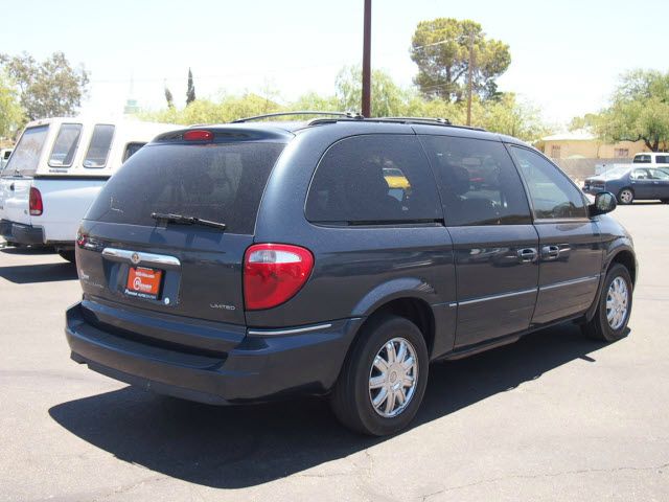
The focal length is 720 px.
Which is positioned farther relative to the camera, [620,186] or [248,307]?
[620,186]

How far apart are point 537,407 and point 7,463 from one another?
3.15 m

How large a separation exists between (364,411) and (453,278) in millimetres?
1009

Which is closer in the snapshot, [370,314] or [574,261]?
[370,314]

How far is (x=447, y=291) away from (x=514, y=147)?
1.58 m

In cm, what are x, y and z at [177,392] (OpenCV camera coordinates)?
(-80, 72, 367)

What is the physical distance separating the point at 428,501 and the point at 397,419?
0.84 metres

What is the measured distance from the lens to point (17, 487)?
11.3 feet

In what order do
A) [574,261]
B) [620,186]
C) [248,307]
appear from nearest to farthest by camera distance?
[248,307]
[574,261]
[620,186]

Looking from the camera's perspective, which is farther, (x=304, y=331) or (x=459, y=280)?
(x=459, y=280)

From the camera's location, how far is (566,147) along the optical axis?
7325 cm

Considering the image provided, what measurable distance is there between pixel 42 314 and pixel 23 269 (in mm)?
3281

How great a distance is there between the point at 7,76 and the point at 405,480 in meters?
48.7

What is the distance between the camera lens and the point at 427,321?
442cm

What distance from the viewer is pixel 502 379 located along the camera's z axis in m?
5.34

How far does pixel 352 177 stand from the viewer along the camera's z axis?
4.04 m

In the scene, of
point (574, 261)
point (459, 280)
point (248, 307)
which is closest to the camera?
point (248, 307)

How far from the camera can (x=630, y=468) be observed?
377 cm

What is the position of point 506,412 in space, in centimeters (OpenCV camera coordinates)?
(109, 102, 459)

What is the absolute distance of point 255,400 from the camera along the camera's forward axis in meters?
3.57

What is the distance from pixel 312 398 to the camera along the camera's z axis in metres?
4.84

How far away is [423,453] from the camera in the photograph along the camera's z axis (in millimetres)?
3936

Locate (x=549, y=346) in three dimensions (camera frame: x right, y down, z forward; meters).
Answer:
(1.89, 0.84, 6.36)
